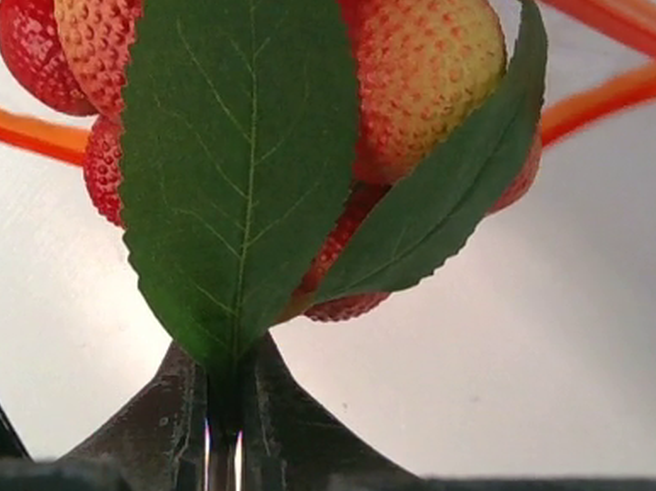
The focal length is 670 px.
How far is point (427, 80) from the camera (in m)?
0.118
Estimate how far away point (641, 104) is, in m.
0.224
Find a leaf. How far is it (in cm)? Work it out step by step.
Location: (242, 82)
Edges: (124, 131), (353, 144)
Size in the image = sqrt((353 - 124)**2 + (144 - 131)**2) = 229 px
Real size ~ 3.8 cm
Depth = focal length * real size / size in the image = 670 * 3.8 / 229 = 11.1 cm
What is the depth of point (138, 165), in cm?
10.6
